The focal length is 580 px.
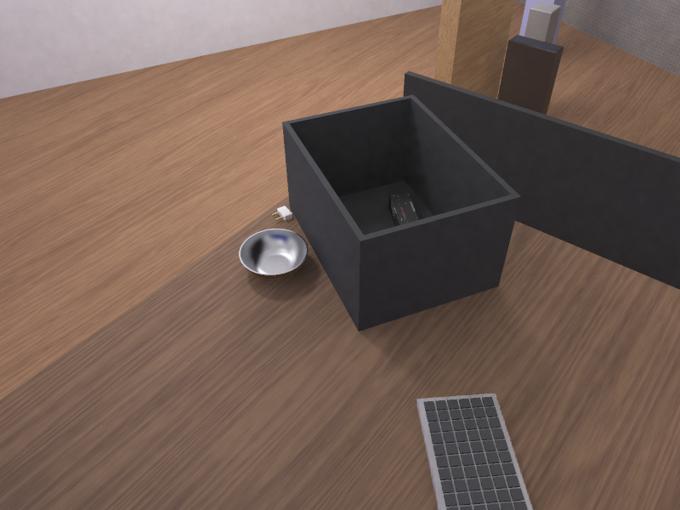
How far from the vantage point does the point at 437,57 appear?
2.629 m

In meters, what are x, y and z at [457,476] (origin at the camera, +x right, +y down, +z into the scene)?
(0.170, 0.320, 0.834)

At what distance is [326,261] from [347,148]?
284 mm

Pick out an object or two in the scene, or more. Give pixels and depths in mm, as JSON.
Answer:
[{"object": "plug", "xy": [284, 213], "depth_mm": 1288}, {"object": "bowl", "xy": [274, 253], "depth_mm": 1207}]

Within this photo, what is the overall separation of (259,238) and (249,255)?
0.045 metres

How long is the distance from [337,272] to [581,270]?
0.500 m

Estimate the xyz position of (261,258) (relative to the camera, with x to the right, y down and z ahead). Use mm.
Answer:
(-163, 8, 1195)

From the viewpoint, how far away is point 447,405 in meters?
0.925

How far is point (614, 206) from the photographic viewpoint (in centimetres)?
140.0

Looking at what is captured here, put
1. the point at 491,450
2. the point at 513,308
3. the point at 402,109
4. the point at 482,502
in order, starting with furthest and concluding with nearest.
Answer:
1. the point at 402,109
2. the point at 513,308
3. the point at 491,450
4. the point at 482,502

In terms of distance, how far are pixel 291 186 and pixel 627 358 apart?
29.00 inches

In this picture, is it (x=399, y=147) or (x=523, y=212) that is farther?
(x=523, y=212)

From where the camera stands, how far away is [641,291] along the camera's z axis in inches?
44.22

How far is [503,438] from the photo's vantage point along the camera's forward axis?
87.9cm

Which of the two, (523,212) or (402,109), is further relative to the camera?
(523,212)

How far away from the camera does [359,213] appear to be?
130.4 cm

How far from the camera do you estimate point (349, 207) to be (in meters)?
1.320

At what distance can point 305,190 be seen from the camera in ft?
3.770
